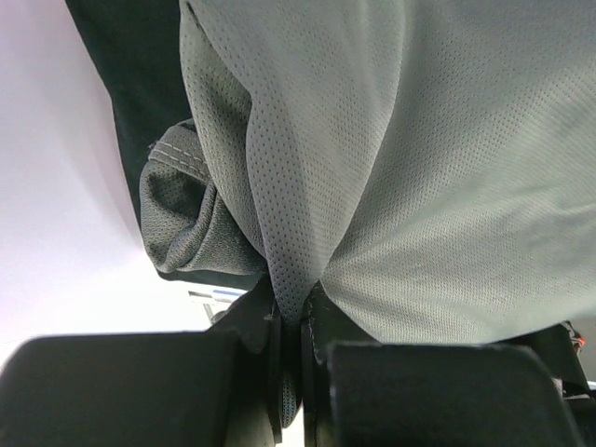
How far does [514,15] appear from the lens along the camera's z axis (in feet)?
0.450

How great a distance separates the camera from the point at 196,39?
0.097m

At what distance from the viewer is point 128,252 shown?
260mm

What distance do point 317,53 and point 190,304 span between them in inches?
11.93

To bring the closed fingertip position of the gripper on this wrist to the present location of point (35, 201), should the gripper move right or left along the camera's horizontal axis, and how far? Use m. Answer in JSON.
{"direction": "left", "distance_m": 0.133}

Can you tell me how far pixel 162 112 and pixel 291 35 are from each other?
9.7 cm

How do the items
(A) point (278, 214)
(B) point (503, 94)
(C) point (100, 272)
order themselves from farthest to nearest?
(C) point (100, 272) → (B) point (503, 94) → (A) point (278, 214)

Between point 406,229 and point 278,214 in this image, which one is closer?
point 278,214

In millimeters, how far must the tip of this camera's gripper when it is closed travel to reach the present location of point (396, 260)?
62

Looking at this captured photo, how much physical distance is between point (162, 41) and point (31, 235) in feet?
0.394

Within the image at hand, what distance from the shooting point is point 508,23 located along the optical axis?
0.139m

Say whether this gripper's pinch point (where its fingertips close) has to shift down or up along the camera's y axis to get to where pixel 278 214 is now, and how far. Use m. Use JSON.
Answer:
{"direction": "up", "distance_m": 0.023}

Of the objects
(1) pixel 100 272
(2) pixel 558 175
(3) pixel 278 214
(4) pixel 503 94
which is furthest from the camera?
(1) pixel 100 272

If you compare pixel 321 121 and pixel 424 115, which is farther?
pixel 424 115

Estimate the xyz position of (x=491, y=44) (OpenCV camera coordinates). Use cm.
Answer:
(7.7, -7.3, 14.3)

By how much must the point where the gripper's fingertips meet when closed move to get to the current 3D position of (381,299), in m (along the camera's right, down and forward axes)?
(0.045, 0.019, 0.044)

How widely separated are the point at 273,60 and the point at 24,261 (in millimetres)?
174

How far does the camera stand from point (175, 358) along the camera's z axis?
0.033m

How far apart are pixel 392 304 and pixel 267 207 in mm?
121

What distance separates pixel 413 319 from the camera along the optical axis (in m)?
0.206

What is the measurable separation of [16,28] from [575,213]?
288 mm

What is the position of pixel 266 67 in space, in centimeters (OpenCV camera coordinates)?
(-0.9, -4.6, 10.4)

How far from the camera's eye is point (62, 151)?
0.194 meters

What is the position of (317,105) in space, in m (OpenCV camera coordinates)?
(0.006, -0.039, 0.117)

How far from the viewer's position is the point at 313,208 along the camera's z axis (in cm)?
11.4

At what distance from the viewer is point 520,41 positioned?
0.464 ft

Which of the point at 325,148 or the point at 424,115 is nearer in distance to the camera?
the point at 325,148
